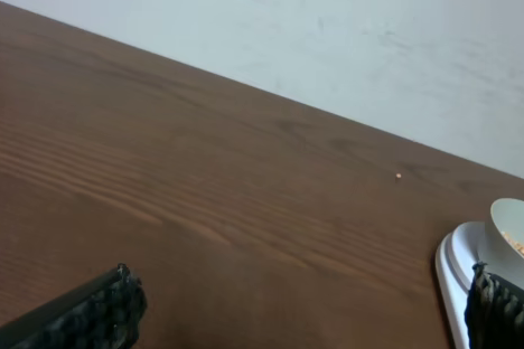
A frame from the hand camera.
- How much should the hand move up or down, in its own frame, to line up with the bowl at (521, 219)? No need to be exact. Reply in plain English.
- In the gripper's frame, the vertical correction needed to align with the bowl at (521, 219) is 14cm down.
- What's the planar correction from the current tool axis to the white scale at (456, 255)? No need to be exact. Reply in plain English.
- The in-plane displacement from the gripper axis to the white scale at (456, 255) amounts to 14cm to the right and 15cm down.
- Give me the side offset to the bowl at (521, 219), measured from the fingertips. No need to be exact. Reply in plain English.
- Seen from the wrist camera, the bowl is offset from the fingertips by 22cm to the right.
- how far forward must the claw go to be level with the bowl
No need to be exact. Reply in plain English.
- The axial distance from the jaws to the bowl is 24cm.
